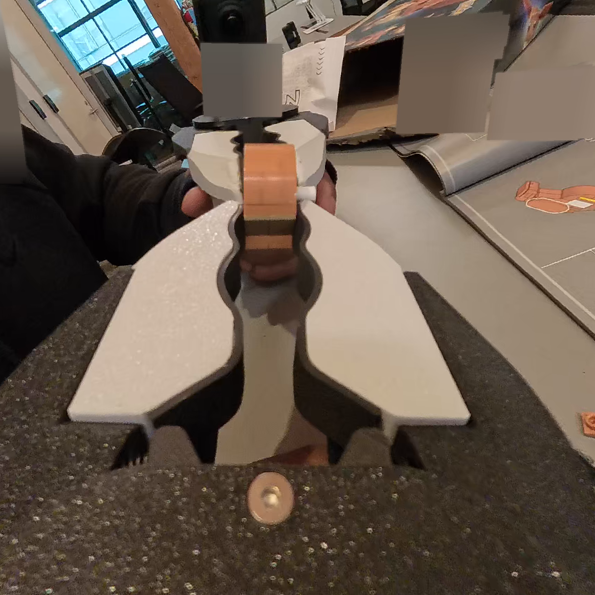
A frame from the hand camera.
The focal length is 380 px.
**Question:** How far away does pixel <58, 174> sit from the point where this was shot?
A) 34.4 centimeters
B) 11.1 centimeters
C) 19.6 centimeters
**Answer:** A

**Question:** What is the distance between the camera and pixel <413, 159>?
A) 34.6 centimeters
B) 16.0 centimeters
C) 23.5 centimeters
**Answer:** A

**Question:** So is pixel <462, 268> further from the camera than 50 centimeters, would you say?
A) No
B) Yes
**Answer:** A

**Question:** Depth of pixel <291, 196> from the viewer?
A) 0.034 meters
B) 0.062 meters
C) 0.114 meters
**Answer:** C

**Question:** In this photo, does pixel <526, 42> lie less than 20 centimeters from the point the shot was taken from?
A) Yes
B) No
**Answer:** B

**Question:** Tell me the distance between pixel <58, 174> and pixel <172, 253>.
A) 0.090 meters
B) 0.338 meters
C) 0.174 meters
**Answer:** B

